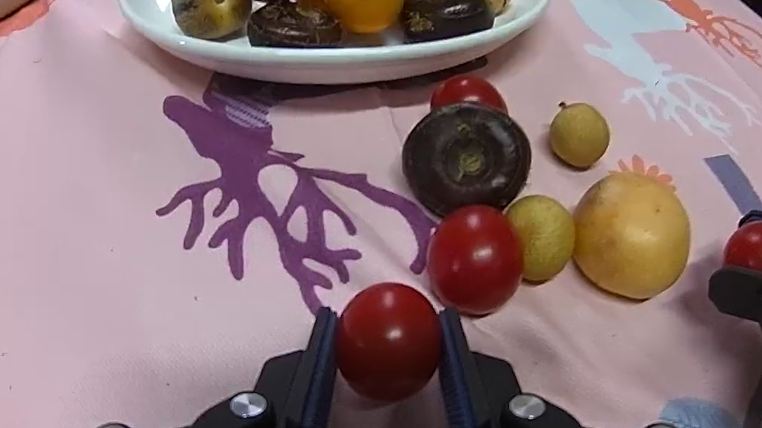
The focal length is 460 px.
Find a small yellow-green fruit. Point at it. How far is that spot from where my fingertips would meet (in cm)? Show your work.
Where the fingertips would meet: pixel (384, 321), depth ≈ 13.1 cm
Small yellow-green fruit: pixel (542, 237), depth ≈ 13.8 cm
Forward = object depth − fingertip depth = 13.8 − 13.1 = 0.7 cm
Right of the fingertips ≈ 5.0 cm
Down from the fingertips ≈ -2.4 cm
Straight-line distance = √(forward² + right² + down²) = √(0.7² + 5.0² + (-2.4)²) = 5.6 cm
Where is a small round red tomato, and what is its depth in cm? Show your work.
Pixel: (387, 353)
Edge pixels: (335, 342), (442, 342)
Apparent span = 442 − 335 = 107 px
Actual span ≈ 2.6 cm
Depth = focal length × actual span / apparent span = 460 × 2.6 / 107 = 11.2 cm
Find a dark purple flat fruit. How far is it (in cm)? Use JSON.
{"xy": [466, 157], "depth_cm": 14.9}
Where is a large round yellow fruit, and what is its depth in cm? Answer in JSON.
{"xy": [632, 235], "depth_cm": 13.1}
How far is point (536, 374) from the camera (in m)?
0.128
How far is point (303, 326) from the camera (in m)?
0.134
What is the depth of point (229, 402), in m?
0.078
